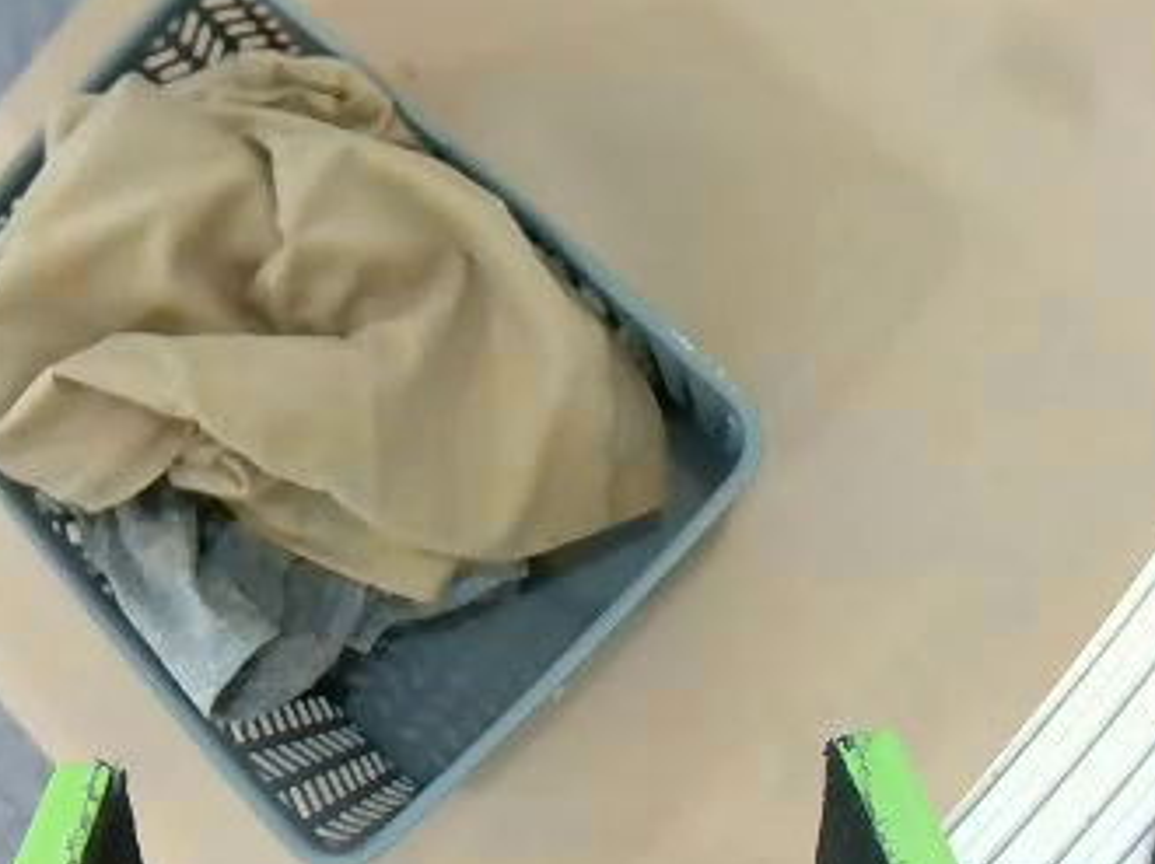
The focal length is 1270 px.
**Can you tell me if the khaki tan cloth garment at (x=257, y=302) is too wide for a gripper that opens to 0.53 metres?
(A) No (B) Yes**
(A)

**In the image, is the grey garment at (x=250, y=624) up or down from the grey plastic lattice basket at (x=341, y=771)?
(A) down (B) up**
(B)

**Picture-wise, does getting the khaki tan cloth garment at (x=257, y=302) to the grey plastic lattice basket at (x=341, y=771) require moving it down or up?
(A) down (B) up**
(A)

